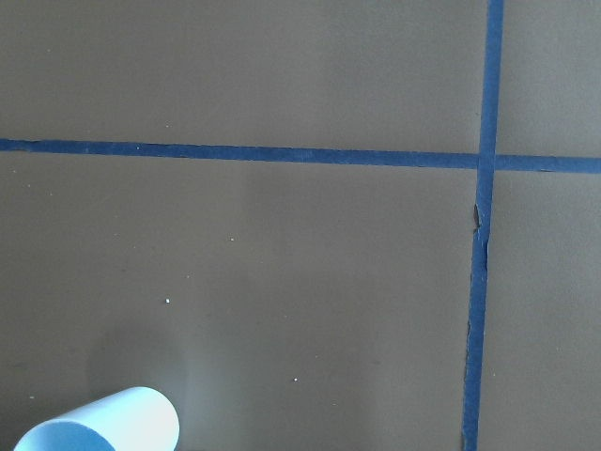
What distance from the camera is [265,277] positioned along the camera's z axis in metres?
0.306

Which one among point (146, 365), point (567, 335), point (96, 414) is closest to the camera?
point (96, 414)

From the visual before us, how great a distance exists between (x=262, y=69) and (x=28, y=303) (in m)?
0.251

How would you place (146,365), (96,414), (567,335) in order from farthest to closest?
1. (146,365)
2. (567,335)
3. (96,414)

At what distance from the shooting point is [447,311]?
0.288 meters

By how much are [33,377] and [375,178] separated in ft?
0.978

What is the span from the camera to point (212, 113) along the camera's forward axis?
1.028 ft

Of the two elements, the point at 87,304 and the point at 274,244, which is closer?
the point at 274,244

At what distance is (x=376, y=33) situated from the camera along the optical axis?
11.70 inches

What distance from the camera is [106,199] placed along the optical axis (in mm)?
325

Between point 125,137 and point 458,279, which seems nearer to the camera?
point 458,279

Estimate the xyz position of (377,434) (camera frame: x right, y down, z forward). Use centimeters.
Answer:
(5.1, 14.2, 29.3)

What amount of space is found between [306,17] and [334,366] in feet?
0.800

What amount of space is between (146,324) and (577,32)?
354mm

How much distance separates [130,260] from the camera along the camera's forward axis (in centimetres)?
32.1

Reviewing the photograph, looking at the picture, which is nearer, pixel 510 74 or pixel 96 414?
pixel 96 414

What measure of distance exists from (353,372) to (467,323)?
82mm

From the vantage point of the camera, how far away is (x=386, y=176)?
0.295m

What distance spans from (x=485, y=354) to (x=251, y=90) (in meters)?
0.240

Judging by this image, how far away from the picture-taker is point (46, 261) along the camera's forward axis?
1.087 feet

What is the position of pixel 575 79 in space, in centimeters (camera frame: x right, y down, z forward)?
(17.6, -9.3, 27.8)

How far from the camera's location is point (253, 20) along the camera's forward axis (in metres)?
0.310

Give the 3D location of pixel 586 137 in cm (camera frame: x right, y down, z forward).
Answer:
(18.2, -5.5, 27.7)
